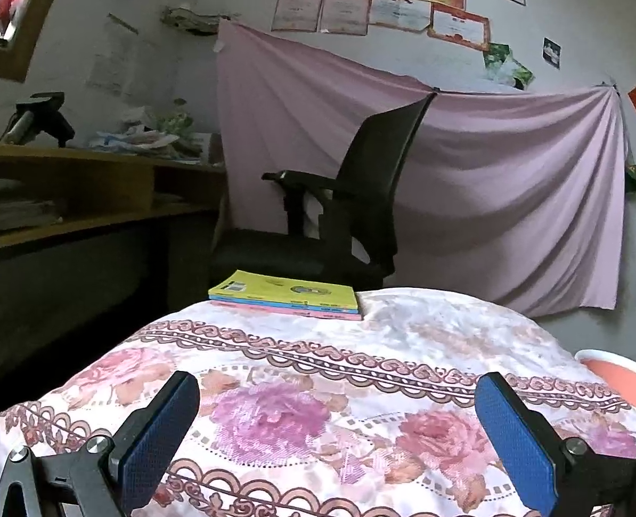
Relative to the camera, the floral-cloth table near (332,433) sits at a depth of 0.195 m.
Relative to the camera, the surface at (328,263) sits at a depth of 0.687 m.
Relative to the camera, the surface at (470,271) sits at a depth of 1.206 m.
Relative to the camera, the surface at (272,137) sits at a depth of 1.155 m.
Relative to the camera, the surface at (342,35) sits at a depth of 1.141 m.
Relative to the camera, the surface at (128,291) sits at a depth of 1.160 m.
